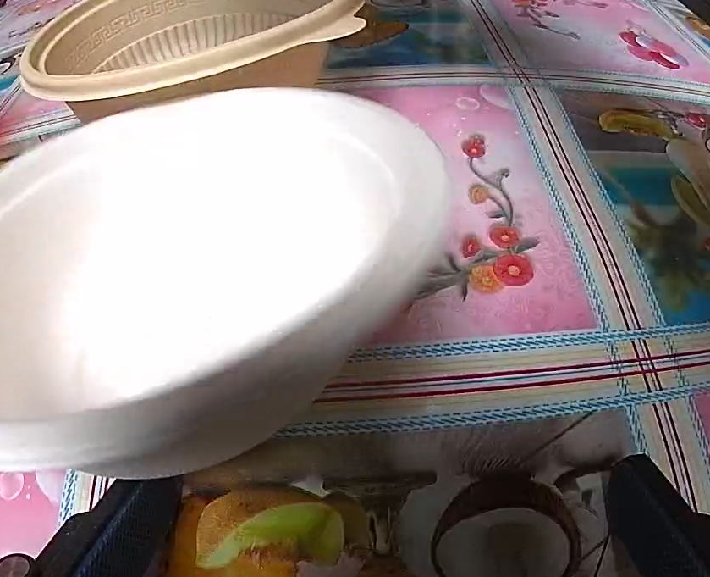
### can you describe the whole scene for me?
a white bowl is tilted in the foreground, with a beige container behind it. they're over a colorful tablecloth printed with pink floral squares, fruit pictures and striped borders. two dark gripper tips show at the bottom corners.

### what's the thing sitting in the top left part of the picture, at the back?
a beige bowl-like container

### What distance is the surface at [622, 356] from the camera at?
~12.7 centimetres.

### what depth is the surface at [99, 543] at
~7.6 centimetres.

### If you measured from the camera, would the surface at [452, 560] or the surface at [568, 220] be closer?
The surface at [452, 560].

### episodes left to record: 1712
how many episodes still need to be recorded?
there are 1712 episodes left to record.

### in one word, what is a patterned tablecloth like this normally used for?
covering

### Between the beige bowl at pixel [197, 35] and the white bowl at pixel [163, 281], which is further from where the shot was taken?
The beige bowl.

